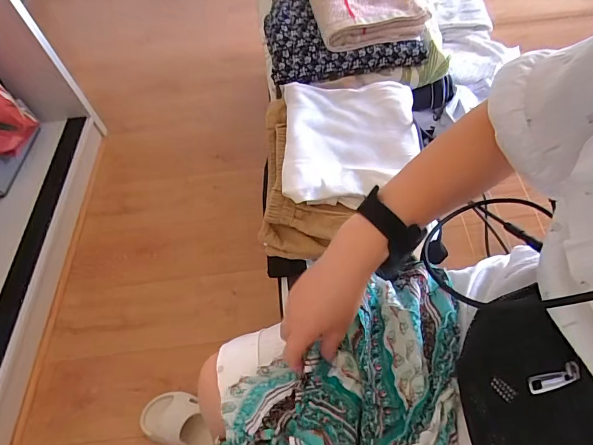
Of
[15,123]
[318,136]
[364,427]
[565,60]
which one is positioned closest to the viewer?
[565,60]

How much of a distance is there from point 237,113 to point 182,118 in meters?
0.207

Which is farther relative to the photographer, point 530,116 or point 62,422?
point 62,422

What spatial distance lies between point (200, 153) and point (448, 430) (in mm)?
1231

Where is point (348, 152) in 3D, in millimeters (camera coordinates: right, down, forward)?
(74, -97, 538)

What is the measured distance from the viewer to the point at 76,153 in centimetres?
138.5

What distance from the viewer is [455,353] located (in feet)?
1.281

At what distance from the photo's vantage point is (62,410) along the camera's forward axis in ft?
3.125

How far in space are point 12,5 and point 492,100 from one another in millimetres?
1261

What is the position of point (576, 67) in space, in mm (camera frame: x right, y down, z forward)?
(205, -113, 270)

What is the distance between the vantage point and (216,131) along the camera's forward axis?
1476 millimetres

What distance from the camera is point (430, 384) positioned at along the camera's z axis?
1.252 feet

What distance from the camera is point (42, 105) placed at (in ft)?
4.331

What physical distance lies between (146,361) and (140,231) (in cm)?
39.9

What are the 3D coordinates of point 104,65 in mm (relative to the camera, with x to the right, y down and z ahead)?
(-742, -613, 1590)

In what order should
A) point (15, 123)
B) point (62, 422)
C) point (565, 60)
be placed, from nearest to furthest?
1. point (565, 60)
2. point (62, 422)
3. point (15, 123)

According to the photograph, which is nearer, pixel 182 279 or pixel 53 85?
pixel 182 279

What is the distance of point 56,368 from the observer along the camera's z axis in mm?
1018

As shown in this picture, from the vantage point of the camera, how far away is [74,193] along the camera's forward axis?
4.523 feet

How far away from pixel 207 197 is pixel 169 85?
598 mm

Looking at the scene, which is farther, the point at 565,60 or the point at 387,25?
the point at 387,25

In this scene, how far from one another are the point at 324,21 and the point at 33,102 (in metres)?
1.136

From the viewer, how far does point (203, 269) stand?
1119 mm
